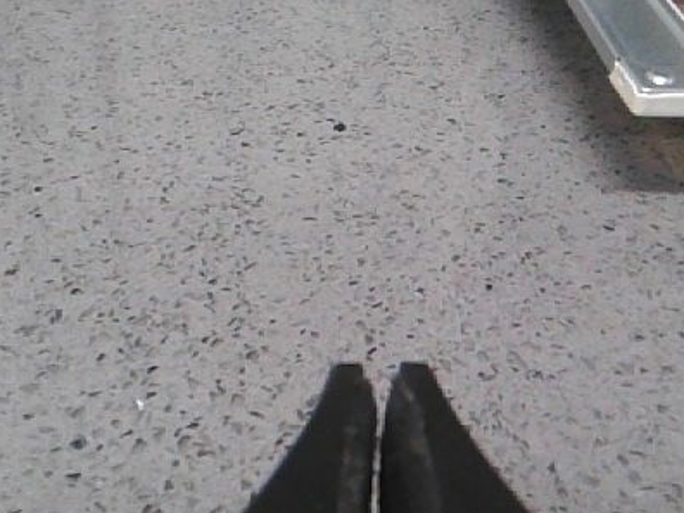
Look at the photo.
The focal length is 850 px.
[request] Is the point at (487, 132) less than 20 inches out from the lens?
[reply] Yes
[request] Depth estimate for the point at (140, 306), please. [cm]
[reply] Approximately 19.7 centimetres
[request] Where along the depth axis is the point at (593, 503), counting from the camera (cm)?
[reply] Approximately 16.1 centimetres
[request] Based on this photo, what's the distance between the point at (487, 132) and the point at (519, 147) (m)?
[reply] Approximately 0.012 metres
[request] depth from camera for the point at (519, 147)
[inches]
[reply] Approximately 10.0 inches
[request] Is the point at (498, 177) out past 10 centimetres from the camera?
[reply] Yes
